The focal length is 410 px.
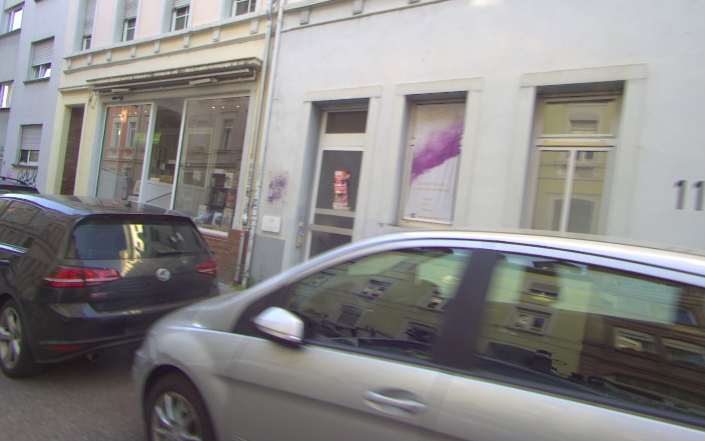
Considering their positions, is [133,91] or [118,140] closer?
[133,91]

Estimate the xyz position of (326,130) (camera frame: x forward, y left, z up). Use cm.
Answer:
(720, 45, 152)

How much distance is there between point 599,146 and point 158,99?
9101 mm

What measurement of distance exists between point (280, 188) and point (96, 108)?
722cm

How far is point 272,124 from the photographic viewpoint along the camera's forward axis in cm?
753

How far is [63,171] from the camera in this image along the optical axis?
12344mm

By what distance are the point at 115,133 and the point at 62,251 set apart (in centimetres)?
950

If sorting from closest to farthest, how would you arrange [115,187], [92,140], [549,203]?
1. [549,203]
2. [92,140]
3. [115,187]

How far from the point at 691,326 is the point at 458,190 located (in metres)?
3.68

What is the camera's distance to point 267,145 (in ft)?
24.7

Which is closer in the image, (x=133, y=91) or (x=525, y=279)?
(x=525, y=279)

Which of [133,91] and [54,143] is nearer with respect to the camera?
[133,91]

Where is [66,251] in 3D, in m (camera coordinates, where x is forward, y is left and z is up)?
(3.27, 2.23, -0.23)

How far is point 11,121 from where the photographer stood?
47.6ft

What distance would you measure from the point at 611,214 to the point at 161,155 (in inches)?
496

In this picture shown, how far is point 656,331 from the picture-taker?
216 centimetres

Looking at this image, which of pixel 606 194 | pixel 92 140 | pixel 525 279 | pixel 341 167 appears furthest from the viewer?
pixel 92 140

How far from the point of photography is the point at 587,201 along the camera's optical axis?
5040 mm

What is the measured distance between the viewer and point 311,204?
721 centimetres

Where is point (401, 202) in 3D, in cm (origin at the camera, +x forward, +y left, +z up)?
(614, -74, 26)

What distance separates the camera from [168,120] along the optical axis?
13324 millimetres

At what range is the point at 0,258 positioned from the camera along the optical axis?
363 centimetres

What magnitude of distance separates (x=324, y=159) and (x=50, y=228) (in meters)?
4.43
